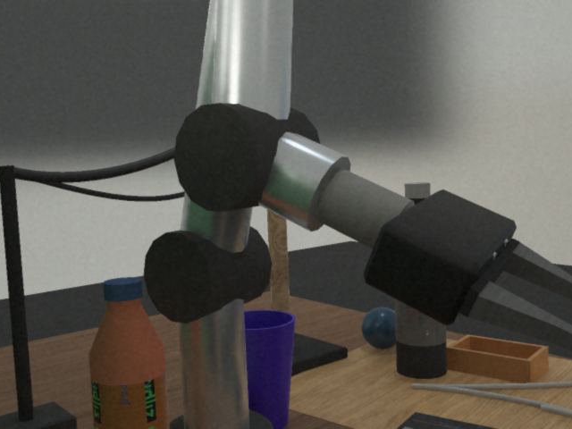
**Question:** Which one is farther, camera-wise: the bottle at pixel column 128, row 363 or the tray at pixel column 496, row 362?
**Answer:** tray

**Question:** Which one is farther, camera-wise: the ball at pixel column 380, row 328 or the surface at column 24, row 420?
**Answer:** ball at pixel column 380, row 328

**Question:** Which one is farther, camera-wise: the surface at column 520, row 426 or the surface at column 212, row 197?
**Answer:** surface at column 520, row 426

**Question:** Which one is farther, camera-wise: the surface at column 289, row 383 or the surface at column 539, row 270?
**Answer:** surface at column 289, row 383

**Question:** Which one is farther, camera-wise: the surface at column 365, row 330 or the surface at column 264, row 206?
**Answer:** surface at column 365, row 330

